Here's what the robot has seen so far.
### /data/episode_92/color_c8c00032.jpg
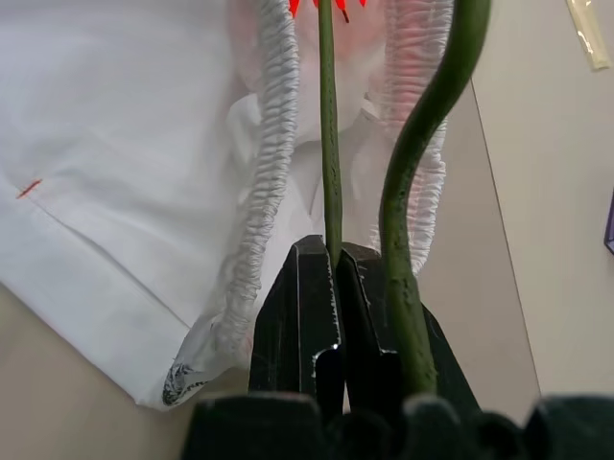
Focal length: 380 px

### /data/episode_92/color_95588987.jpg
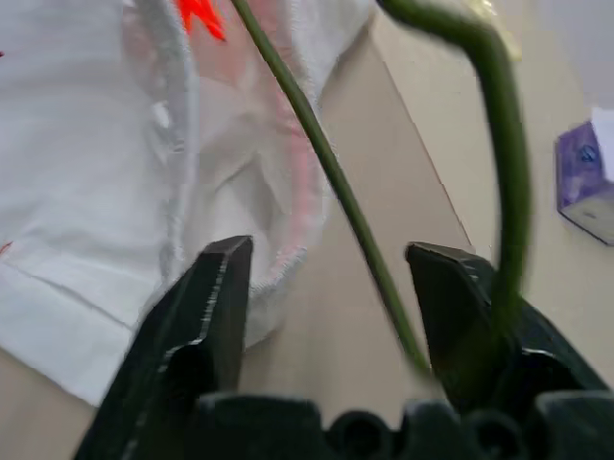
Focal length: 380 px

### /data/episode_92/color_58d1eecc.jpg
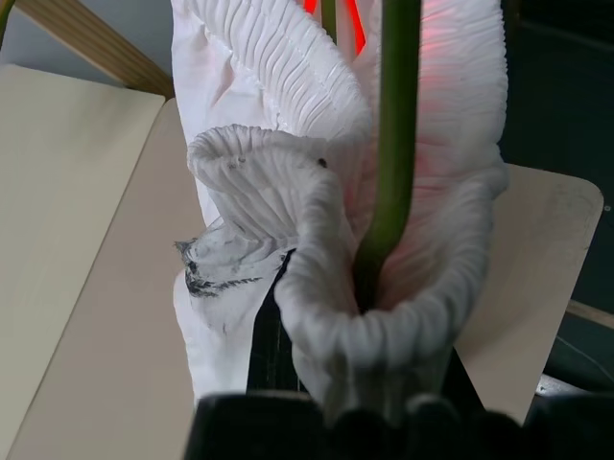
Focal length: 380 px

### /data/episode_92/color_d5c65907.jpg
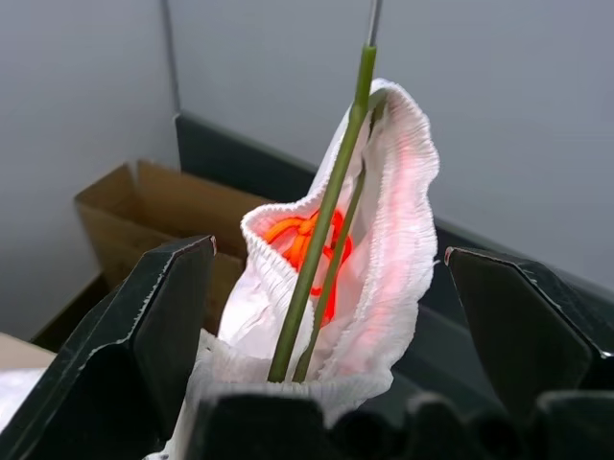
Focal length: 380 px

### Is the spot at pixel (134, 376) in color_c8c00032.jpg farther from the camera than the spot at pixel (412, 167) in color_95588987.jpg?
Nope

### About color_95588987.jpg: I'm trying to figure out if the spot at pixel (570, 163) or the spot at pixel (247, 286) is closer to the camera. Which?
spot at pixel (247, 286)

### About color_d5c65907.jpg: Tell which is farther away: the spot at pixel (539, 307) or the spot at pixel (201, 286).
spot at pixel (201, 286)

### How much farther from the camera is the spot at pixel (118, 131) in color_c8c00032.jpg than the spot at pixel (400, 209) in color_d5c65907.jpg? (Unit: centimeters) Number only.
6.8

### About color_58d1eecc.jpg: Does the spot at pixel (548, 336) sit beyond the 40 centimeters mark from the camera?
Nope

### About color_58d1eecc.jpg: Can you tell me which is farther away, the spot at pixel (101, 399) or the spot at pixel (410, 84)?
spot at pixel (101, 399)

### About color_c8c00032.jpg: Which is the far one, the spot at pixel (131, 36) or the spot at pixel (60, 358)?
spot at pixel (131, 36)

